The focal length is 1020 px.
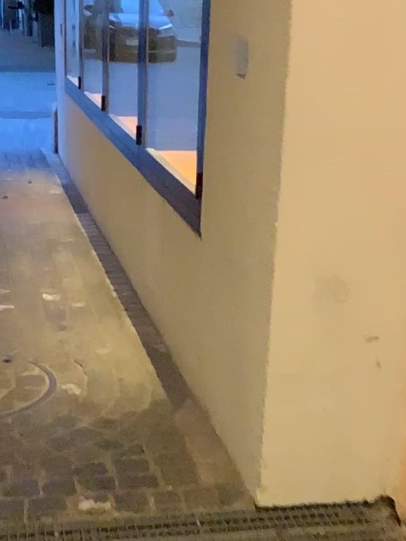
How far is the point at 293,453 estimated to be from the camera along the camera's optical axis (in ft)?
8.33

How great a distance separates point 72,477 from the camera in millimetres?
2682

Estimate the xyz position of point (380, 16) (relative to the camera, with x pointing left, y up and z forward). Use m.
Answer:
(-0.39, 0.56, 2.31)

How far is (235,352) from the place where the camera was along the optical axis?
2.67 metres

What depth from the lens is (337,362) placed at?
98.8 inches

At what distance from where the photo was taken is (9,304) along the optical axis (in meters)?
4.11

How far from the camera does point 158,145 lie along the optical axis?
4.44 m

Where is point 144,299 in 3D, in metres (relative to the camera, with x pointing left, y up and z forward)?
(0.24, -0.12, 4.17)

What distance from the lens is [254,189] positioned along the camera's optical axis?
2.52 m

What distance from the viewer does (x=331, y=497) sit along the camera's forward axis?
8.54 ft

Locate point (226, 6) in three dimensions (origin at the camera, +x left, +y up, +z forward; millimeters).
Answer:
(-58, 665, 2638)

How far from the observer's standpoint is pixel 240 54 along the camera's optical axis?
2583mm
